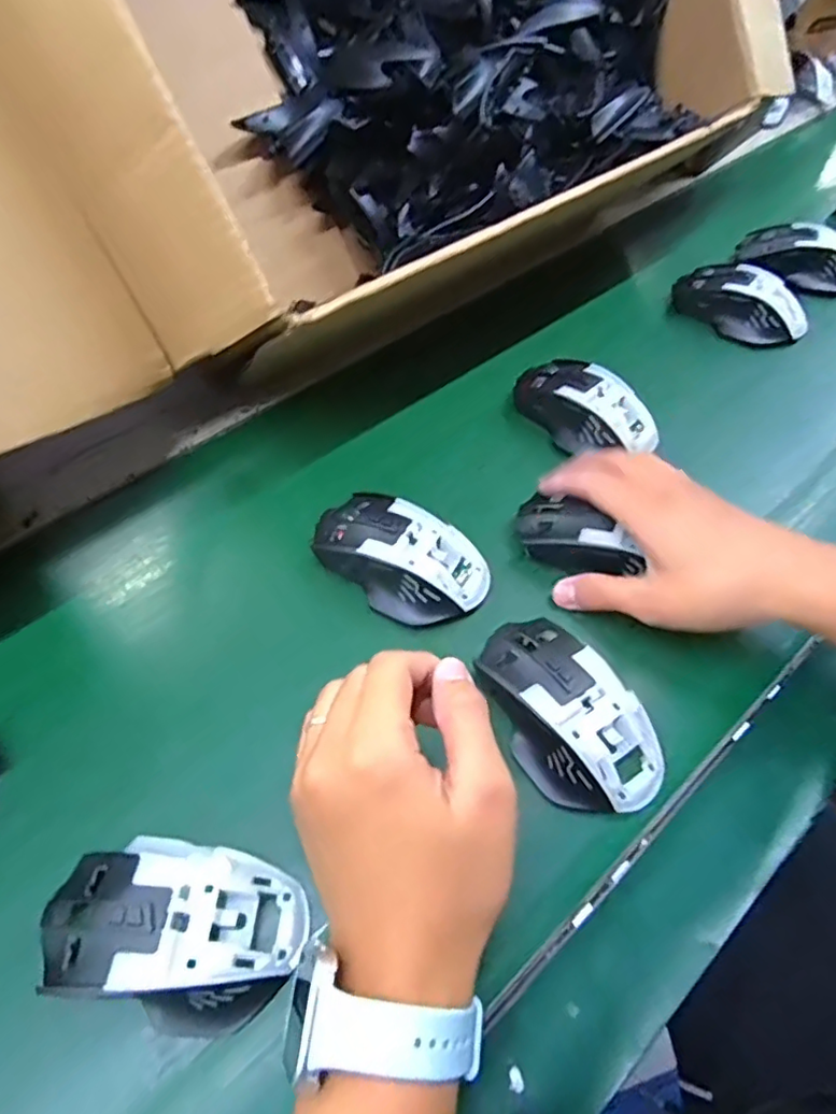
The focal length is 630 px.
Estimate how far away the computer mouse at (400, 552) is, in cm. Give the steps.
Edge pixels: (322, 514), (478, 607)
Actual span ≈ 11.5 cm
Span in pixels = √((478 − 322)² + (607 − 514)²) = 182 px
Distance = focal length × actual span ÷ span in pixels = 630 × 11.5 ÷ 182 = 39.8 cm
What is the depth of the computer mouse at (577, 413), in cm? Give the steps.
Edge pixels: (515, 407), (647, 407)
Actual span ≈ 10.1 cm
Span in pixels = 647 − 515 = 132 px
Distance = focal length × actual span ÷ span in pixels = 630 × 10.1 ÷ 132 = 48.2 cm
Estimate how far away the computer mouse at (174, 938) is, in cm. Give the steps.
Edge pixels: (41, 930), (311, 930)
Actual span ≈ 12.0 cm
Span in pixels = 311 − 41 = 270 px
Distance = focal length × actual span ÷ span in pixels = 630 × 12.0 ÷ 270 = 28.0 cm
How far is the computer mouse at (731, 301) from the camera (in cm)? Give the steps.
Edge pixels: (678, 278), (806, 332)
Actual span ≈ 12.5 cm
Span in pixels = √((806 − 678)² + (332 − 278)²) = 139 px
Distance = focal length × actual span ÷ span in pixels = 630 × 12.5 ÷ 139 = 56.7 cm
